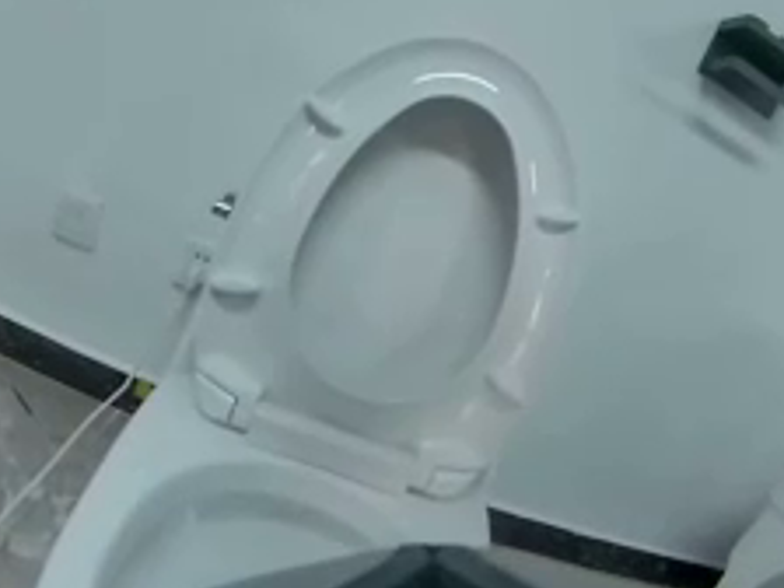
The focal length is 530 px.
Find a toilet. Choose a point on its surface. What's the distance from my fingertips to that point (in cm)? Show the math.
Where the fingertips would meet: at (474, 531), depth ≈ 11.0 cm
Toilet: at (337, 404), depth ≈ 51.8 cm
Ahead = object depth - fingertip depth = 51.8 - 11.0 = 40.8 cm
Right of the fingertips ≈ -10.9 cm
Down from the fingertips ≈ 6.3 cm
Distance = sqrt(ahead^2 + right^2 + down^2) = sqrt(40.8^2 + (-10.9)^2 + 6.3^2) = 42.7 cm
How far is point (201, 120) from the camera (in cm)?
80.4
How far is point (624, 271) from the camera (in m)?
0.916
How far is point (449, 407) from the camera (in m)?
0.542
